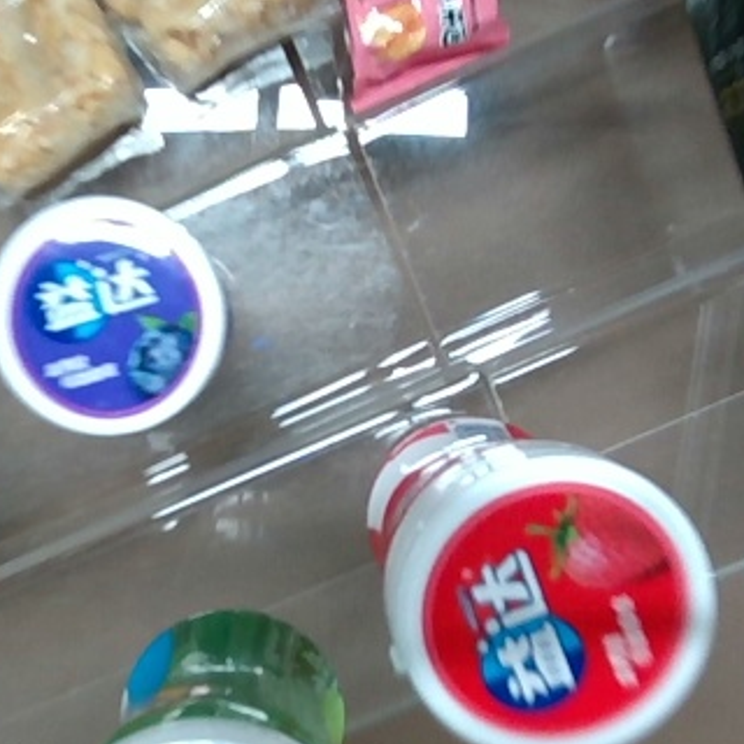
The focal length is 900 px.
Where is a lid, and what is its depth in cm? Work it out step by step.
Location: (105, 305)
Edges: (105, 198), (105, 433)
Apparent size = 433 - 198 = 235 px
True size ≈ 5.4 cm
Depth = focal length × true size / apparent size = 900 × 5.4 / 235 = 20.7 cm
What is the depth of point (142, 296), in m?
0.21
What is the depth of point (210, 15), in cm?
30.2
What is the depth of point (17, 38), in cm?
32.4
